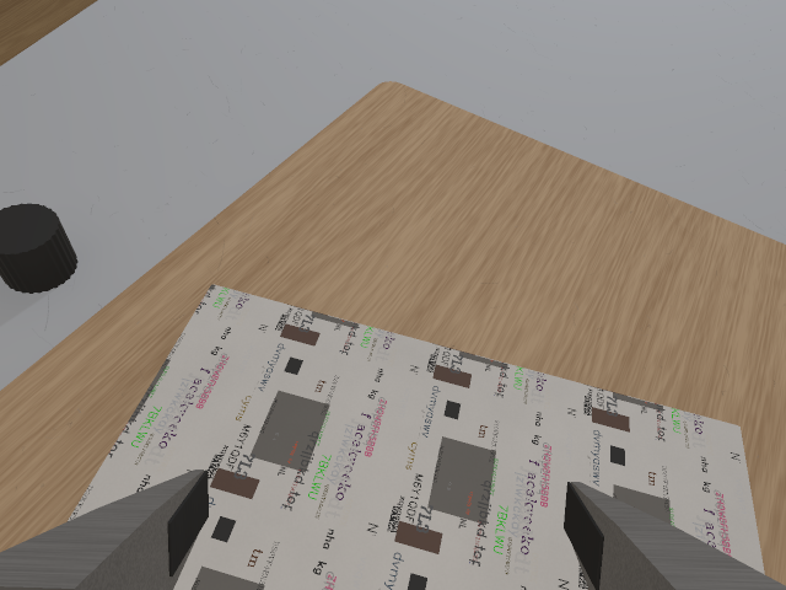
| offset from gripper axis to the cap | left by 154 millimetres and up by 58 millimetres |
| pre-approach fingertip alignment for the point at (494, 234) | right by 57 millimetres and up by 60 millimetres |
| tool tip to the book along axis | 66 millimetres |
